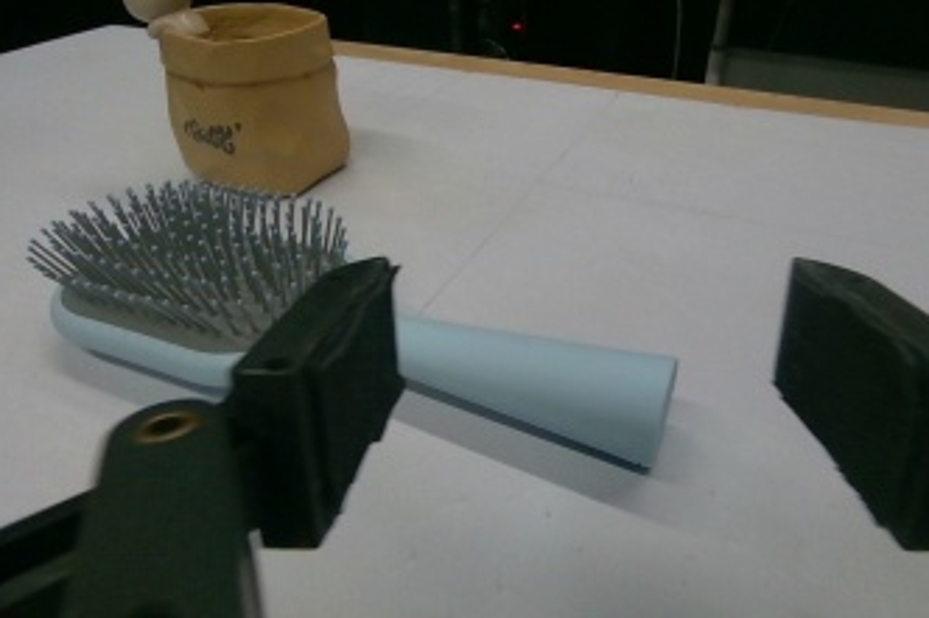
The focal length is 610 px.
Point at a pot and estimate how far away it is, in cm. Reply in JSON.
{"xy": [250, 93], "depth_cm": 27.0}
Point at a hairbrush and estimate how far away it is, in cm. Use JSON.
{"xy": [538, 381], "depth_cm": 16.9}
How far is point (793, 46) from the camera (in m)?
1.525
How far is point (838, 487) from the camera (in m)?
0.164
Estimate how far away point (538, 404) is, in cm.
16.9
